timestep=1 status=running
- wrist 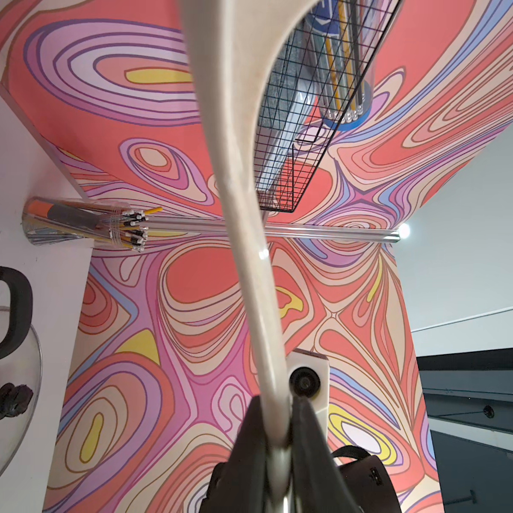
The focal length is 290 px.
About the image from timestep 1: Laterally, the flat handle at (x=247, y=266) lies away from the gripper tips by 0.3 inches to the left.
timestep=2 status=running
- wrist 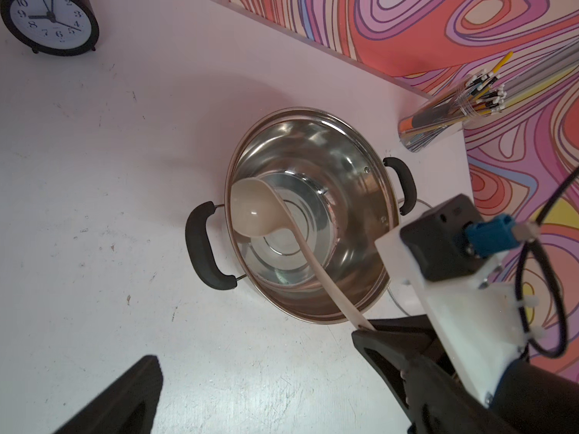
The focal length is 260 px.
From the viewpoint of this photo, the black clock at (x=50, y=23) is 11.6 inches away.
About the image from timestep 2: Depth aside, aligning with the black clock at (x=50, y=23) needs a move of 10.6 inches to the left and 5.9 inches up.
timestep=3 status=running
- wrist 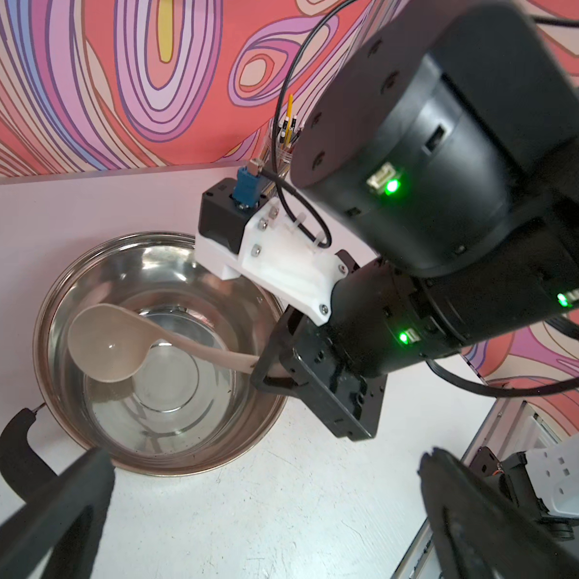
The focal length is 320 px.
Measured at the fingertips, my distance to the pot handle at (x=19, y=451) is 9.2 inches.
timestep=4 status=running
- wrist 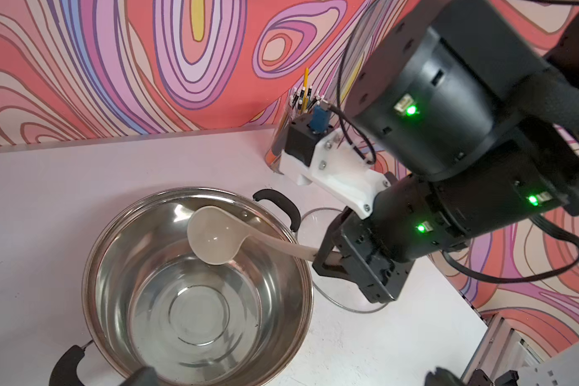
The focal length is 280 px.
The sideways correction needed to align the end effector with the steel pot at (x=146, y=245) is 7.9 inches to the left.
